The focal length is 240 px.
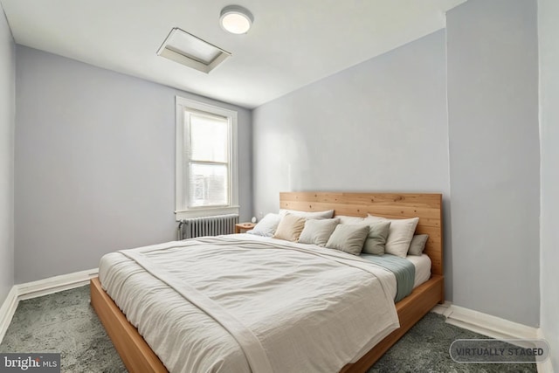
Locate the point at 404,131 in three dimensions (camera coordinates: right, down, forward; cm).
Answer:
(135, -59, 260)

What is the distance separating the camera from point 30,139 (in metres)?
2.61

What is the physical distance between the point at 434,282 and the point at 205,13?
310cm

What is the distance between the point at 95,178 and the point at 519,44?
4.36m

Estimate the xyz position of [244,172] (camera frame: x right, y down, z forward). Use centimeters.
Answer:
(-66, -26, 454)

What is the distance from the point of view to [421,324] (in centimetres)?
197

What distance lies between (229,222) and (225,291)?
2815 millimetres

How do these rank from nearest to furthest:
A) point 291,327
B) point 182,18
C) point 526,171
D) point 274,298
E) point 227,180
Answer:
point 291,327 < point 274,298 < point 526,171 < point 182,18 < point 227,180

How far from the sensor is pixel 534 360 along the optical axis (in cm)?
157

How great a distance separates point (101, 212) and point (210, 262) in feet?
6.48

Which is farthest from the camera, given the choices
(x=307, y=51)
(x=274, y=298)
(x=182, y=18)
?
(x=307, y=51)

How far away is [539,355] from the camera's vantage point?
158cm

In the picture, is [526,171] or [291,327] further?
[526,171]

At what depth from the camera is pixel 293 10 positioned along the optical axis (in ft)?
6.81

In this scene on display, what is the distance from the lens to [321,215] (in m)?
3.05

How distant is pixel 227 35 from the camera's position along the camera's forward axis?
2.40m

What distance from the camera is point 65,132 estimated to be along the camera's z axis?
2.81 meters

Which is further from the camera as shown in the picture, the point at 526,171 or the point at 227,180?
the point at 227,180

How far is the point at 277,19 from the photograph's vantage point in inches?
86.3

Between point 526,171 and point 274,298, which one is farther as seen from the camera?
point 526,171

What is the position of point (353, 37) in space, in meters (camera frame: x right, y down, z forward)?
(0.75, -1.52, 2.48)

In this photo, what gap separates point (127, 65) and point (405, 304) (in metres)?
3.88

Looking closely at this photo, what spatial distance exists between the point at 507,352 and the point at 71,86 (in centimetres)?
480
